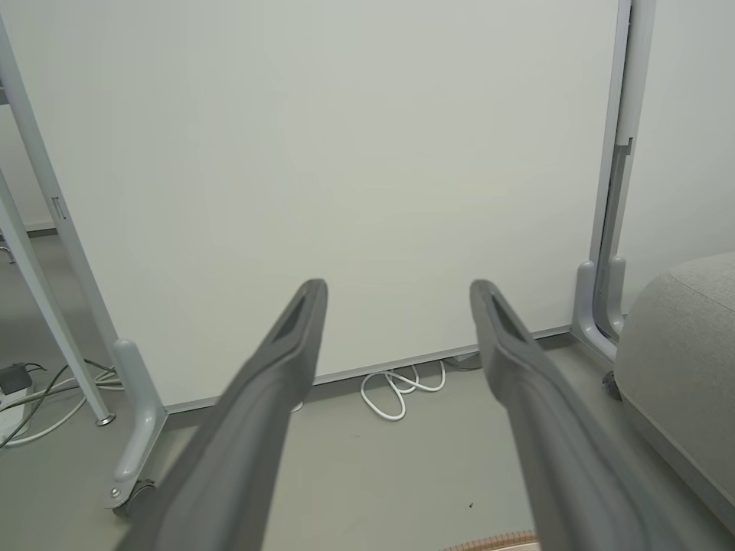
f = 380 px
depth of pixel 725,96
[centimeters] Digits only.
66.8
Range to pixel 690,441, in centimeters? Digits only.
46.4
What depth would a depth sensor at the camera report for pixel 434,453, in centimeters? Digits only.
70.0
Judging from the image, how far is pixel 434,453 from pixel 90,298, in centimeters? Digits only.
67.7
Say the depth of pixel 90,298. [centimeters] Digits only.
70.2
How far away does pixel 490,451 sit from the point where this was shot, in centimeters? Digits only.
68.3
